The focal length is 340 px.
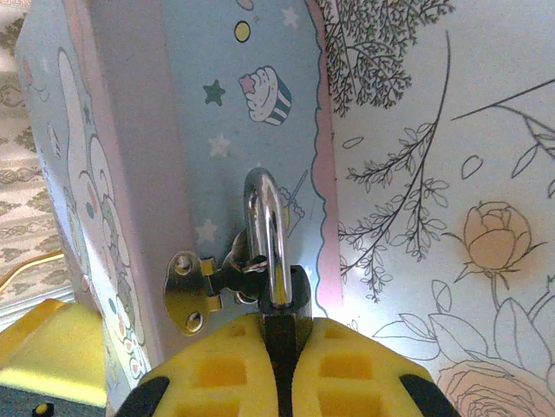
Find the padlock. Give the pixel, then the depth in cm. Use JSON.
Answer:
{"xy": [264, 235], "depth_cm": 8.7}

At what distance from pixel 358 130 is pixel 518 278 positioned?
0.206 ft

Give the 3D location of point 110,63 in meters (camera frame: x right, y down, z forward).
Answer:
(-0.039, -0.033, 0.077)

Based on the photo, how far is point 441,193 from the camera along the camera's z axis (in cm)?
9.8

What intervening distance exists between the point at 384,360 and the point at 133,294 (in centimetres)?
7.3

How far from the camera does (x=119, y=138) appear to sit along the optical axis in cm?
8.2

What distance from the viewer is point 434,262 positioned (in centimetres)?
10.4

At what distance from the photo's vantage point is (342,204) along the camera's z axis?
0.126 meters

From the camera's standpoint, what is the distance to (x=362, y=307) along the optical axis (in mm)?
130

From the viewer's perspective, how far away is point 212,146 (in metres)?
0.095

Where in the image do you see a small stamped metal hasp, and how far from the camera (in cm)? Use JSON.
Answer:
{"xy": [192, 287], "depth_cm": 9.8}

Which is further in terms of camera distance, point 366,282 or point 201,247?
point 366,282

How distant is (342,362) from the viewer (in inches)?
2.83

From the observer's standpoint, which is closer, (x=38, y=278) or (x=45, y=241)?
(x=45, y=241)

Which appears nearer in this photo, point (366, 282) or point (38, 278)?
point (366, 282)

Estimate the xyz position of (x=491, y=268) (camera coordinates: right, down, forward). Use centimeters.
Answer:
(5.8, 1.7, 9.2)

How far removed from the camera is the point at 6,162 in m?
0.468

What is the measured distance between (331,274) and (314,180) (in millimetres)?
39
